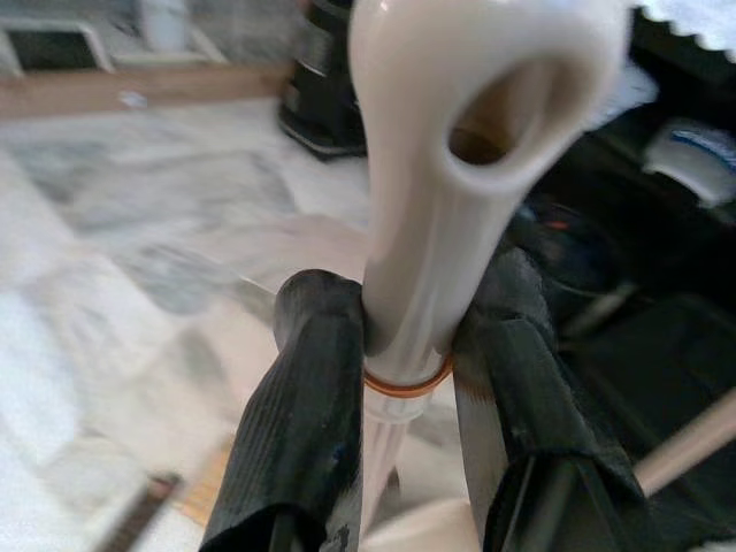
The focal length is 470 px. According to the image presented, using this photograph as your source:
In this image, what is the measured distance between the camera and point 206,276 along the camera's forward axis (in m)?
1.064

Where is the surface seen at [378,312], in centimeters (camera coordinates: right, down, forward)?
(0.1, 0.7, 8.6)

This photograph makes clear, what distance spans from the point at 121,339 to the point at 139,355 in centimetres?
5.2

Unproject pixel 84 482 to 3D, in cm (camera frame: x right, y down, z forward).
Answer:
(-46.2, 33.8, 75.6)

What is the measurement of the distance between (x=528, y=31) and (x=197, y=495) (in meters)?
0.852

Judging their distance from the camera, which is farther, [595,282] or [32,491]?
[595,282]

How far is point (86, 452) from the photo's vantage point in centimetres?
78.7

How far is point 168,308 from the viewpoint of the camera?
987 millimetres

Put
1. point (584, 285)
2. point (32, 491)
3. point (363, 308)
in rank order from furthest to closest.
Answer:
point (584, 285)
point (32, 491)
point (363, 308)

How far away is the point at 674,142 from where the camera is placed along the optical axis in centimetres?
97.8

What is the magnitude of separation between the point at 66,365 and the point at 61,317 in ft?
0.349

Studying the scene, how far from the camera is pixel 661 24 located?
3.145 feet

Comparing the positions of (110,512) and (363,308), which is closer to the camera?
(363,308)

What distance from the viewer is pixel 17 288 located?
0.933 metres

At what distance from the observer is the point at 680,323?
1006 millimetres

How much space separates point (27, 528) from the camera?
69.9 cm

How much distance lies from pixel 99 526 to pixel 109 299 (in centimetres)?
43.3
